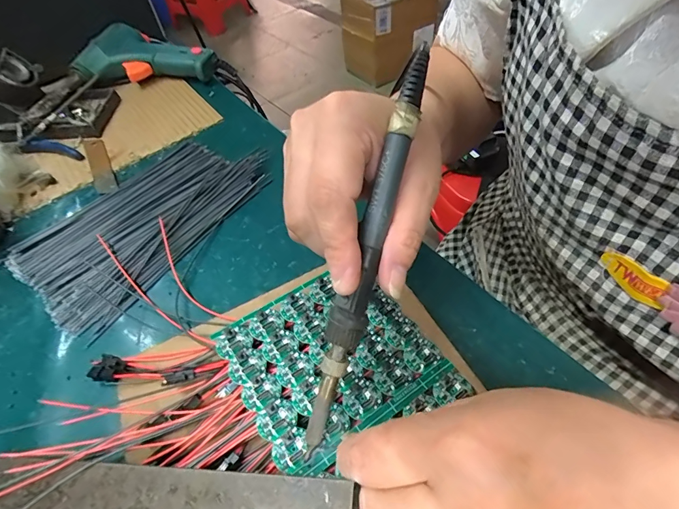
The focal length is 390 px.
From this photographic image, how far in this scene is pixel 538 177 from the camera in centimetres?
22.4

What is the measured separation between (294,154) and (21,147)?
0.396 metres

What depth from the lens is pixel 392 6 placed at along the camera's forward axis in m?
1.741

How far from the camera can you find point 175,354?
0.878ft

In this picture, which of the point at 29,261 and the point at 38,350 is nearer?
the point at 38,350

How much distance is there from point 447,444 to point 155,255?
10.90 inches

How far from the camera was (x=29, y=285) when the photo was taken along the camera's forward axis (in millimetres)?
323

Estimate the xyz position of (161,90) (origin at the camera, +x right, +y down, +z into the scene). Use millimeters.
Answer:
(-207, -193, 476)

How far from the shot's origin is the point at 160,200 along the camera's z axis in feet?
1.167

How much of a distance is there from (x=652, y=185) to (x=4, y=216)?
0.483 m

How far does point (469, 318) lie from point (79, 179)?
0.387 m

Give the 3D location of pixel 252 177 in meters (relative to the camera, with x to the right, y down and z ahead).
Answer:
(-0.078, -0.069, 0.361)

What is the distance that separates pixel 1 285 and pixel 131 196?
0.118 meters

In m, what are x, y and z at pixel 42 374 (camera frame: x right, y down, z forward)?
(-0.199, 0.081, 0.278)

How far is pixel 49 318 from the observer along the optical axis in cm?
30.1

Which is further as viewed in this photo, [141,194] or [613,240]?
[141,194]

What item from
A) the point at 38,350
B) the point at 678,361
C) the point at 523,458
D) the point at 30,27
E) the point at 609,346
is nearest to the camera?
the point at 523,458

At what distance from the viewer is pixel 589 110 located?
168mm

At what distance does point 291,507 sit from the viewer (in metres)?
0.173

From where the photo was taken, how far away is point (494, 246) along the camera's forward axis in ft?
1.183

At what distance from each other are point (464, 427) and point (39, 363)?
0.961 feet

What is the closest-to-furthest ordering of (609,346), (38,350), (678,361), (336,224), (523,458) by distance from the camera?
(523,458), (336,224), (678,361), (609,346), (38,350)

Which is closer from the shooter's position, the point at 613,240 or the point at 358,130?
the point at 358,130
